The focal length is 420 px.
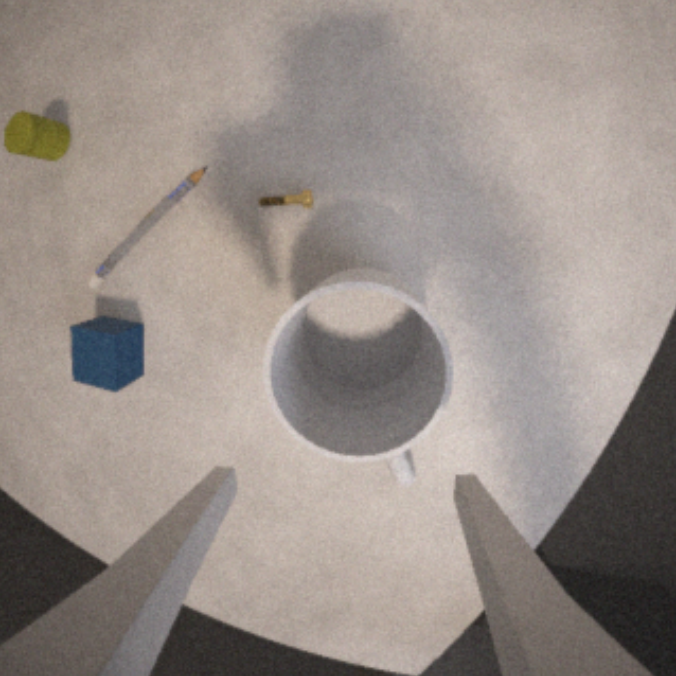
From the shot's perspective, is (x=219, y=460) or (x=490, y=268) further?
(x=219, y=460)

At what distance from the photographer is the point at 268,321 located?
259 millimetres

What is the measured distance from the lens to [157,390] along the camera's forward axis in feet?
0.911

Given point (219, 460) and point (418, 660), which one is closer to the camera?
point (219, 460)

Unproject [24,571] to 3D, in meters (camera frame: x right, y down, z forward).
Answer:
(-0.451, 0.333, 0.412)

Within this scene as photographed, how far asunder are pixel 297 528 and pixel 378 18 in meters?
0.362

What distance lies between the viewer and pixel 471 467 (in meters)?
0.271

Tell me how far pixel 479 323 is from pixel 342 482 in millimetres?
143

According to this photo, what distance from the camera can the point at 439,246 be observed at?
0.240 m

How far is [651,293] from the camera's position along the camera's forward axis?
0.233 meters

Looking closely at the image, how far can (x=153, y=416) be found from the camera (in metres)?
0.283

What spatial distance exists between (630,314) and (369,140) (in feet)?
0.693

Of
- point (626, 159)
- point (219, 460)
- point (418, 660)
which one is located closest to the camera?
point (626, 159)

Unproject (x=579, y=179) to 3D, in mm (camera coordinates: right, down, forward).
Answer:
(154, -101, 222)

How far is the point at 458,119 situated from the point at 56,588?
708 mm

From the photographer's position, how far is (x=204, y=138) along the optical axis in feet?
0.775

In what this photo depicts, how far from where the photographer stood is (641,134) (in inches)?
8.20
